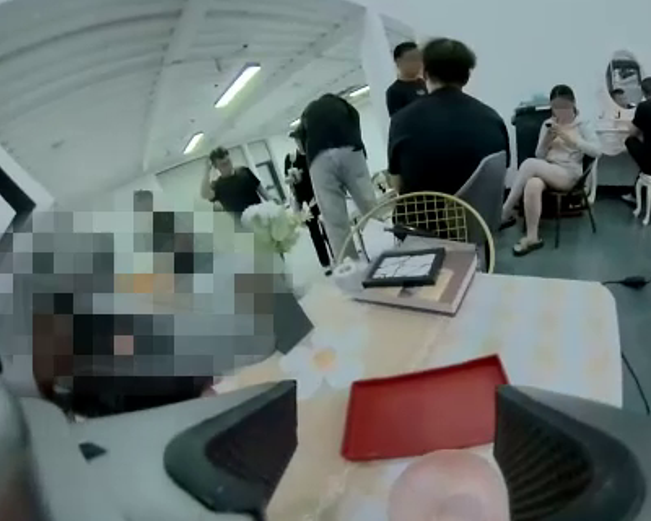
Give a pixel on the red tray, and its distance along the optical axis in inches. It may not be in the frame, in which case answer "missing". (427, 407), 9.5 inches
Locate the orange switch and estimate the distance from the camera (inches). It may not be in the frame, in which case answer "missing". missing
